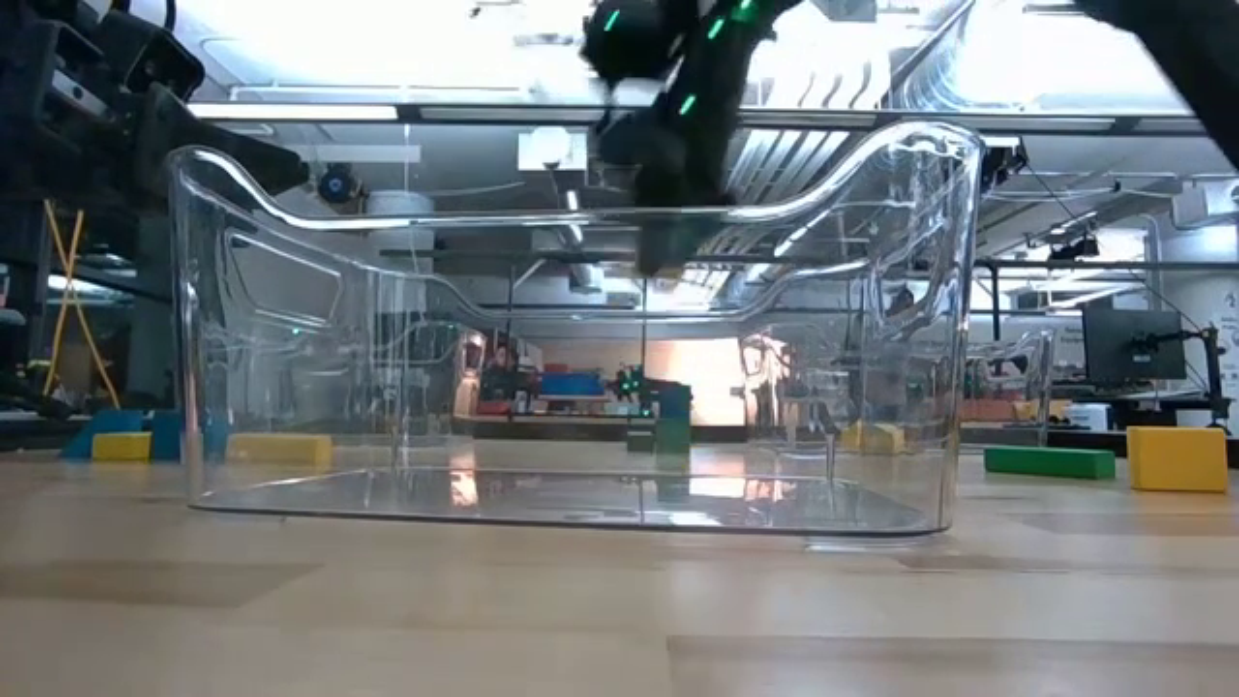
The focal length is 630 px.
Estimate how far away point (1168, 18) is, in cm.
40.4
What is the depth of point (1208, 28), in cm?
39.3
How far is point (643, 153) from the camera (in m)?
0.420
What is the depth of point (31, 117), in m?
0.286
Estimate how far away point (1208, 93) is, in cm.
40.4
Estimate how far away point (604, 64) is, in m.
0.515
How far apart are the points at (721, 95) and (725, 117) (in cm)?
1.7
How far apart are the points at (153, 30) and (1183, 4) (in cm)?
62.9
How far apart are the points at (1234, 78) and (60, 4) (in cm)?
72.1
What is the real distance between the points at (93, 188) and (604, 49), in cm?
35.3
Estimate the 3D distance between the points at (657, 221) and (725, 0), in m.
0.184
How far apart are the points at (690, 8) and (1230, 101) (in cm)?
36.1
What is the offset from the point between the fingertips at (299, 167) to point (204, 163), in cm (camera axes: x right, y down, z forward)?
-4.4, 0.4, -2.1
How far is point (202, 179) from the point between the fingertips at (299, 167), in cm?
5.1
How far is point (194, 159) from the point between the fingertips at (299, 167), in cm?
5.4
